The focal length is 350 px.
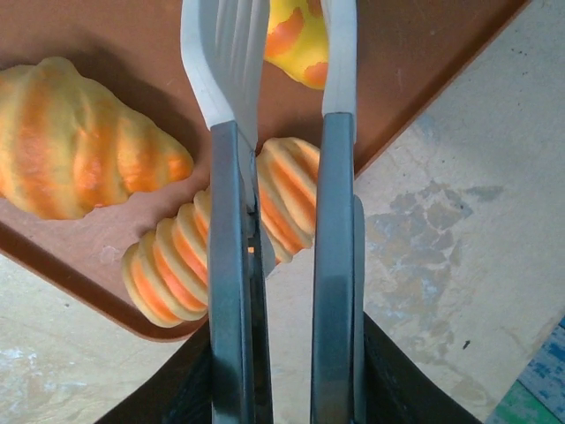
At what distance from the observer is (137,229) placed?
22.4 cm

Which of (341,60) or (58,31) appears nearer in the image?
(341,60)

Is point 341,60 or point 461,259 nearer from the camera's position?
point 341,60

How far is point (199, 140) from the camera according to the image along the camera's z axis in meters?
0.213

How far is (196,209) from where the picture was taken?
7.79 inches

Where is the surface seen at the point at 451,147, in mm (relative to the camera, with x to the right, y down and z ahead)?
(122, -46, 249)

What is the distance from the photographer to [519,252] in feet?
0.958

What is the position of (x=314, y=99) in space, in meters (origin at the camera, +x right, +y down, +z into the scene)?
(0.020, -0.070, 0.218)

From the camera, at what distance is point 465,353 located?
319 millimetres

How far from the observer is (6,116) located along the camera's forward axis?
14.9cm

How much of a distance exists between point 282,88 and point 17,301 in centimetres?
22.4

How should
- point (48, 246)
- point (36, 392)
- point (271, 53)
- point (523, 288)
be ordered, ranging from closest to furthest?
point (271, 53), point (48, 246), point (36, 392), point (523, 288)

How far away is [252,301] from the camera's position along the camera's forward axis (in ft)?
0.259

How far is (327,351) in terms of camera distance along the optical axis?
70 mm

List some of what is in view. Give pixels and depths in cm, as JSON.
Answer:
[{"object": "ridged horn", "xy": [177, 265], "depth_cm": 19.2}]

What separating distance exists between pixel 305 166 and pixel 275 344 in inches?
6.24

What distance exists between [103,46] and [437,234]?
0.259m

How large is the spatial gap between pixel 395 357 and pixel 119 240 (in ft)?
0.668
